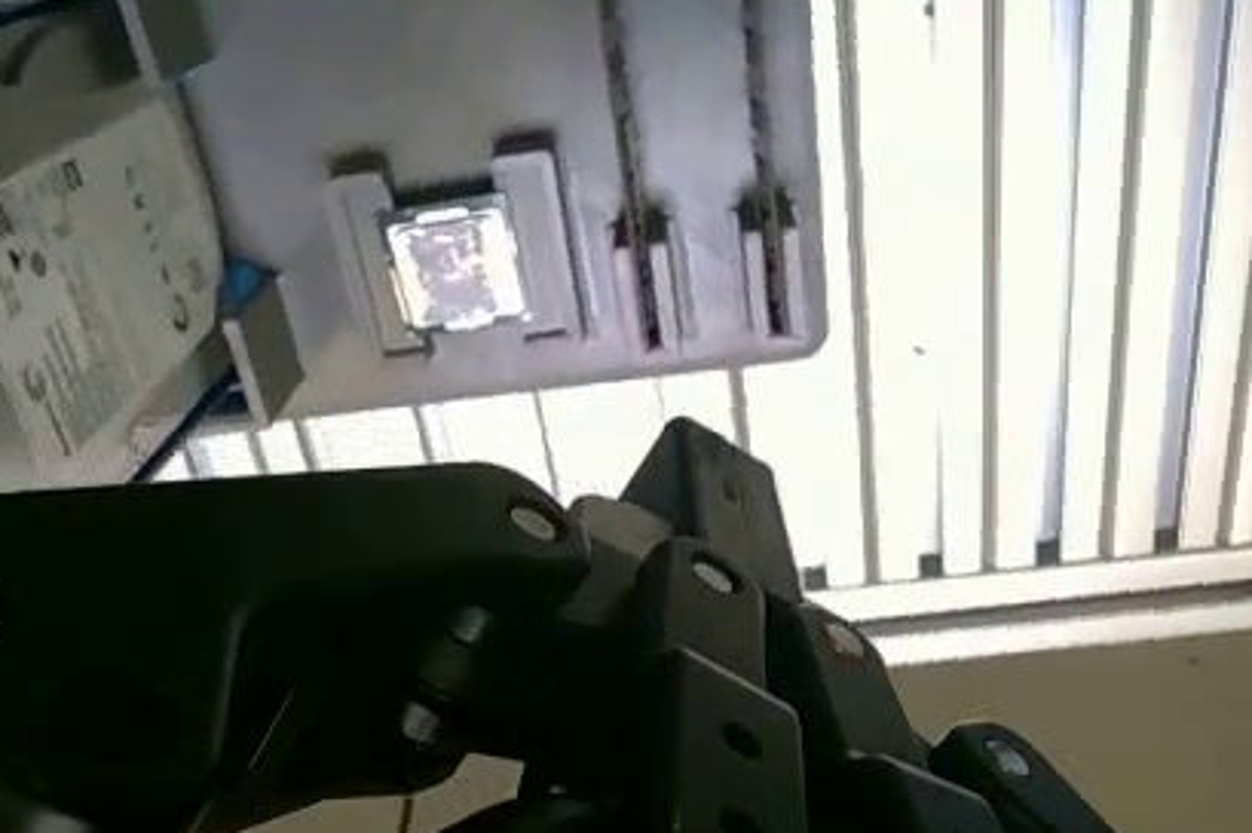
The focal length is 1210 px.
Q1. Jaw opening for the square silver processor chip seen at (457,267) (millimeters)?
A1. 35 mm

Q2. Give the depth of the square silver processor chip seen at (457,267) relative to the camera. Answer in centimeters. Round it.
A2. 34 cm

